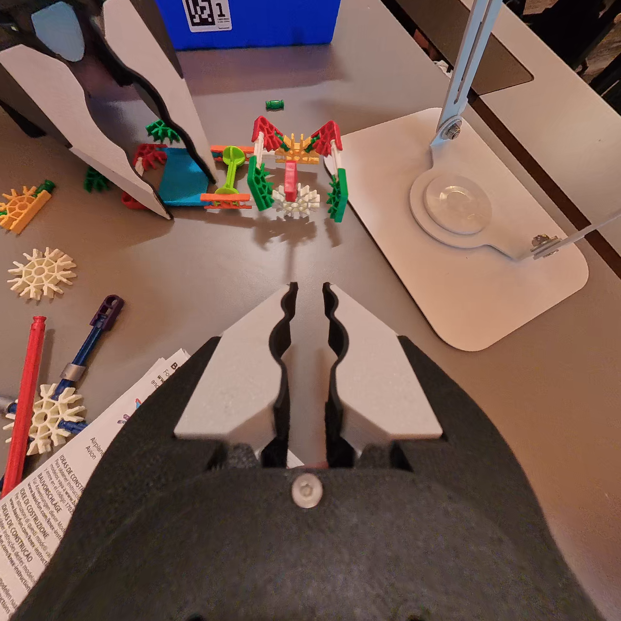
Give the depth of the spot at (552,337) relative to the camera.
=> 20.9 centimeters
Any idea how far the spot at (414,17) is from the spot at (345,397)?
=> 48.8 centimeters
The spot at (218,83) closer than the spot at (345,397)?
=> no
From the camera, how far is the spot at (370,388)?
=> 7.5 centimeters
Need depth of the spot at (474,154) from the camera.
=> 25.9 centimeters
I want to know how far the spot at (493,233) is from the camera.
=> 22.8 centimeters
